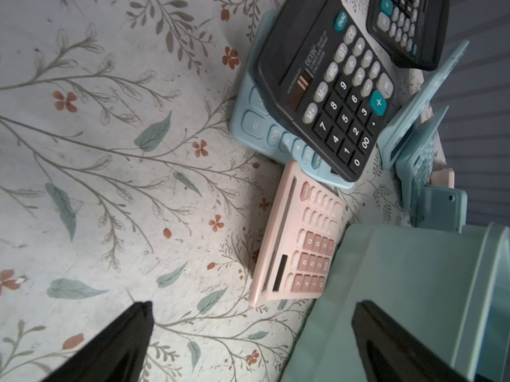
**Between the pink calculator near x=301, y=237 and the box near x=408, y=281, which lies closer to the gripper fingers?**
The pink calculator is closer.

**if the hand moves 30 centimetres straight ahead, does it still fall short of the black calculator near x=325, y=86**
No.

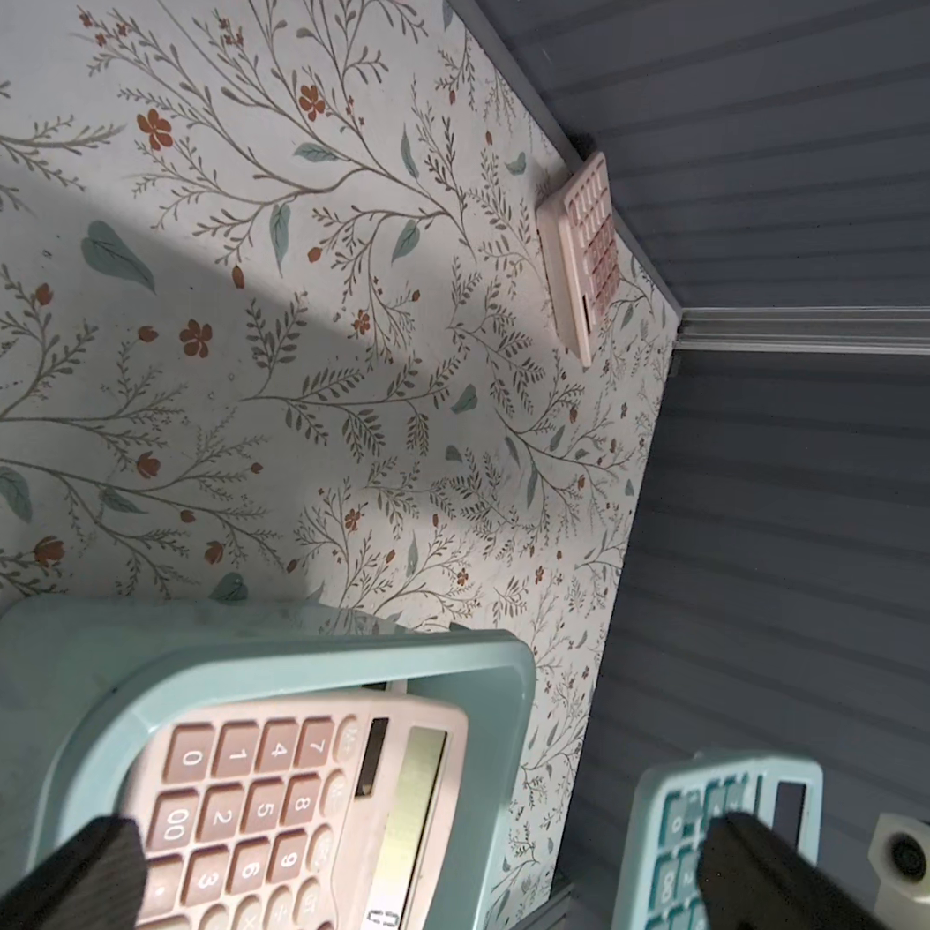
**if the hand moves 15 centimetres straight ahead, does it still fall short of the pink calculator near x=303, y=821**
No.

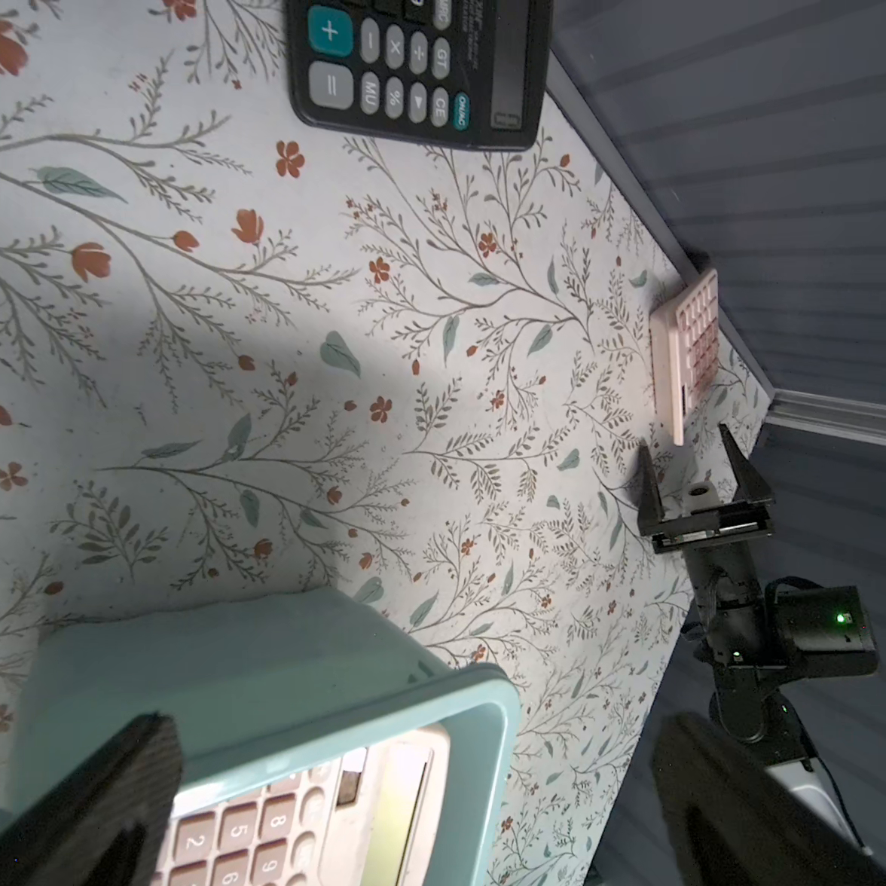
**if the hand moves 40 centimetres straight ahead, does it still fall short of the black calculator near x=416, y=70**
No.

